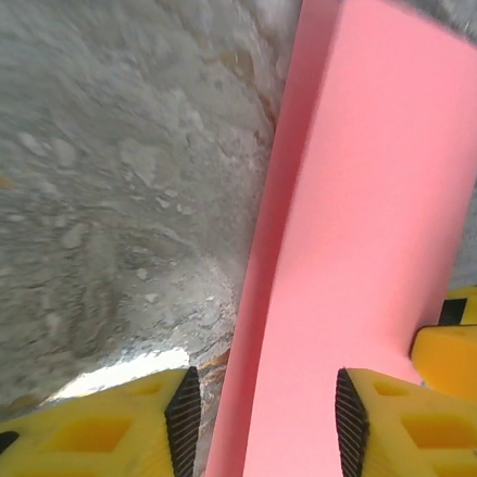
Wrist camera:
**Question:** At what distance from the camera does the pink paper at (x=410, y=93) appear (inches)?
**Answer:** Its depth is about 5.3 inches.

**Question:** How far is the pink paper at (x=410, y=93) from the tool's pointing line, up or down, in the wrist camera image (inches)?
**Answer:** Estimate: 2.1 inches up.

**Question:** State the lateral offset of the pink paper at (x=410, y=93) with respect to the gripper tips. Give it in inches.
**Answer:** Estimate: 1.8 inches to the right.

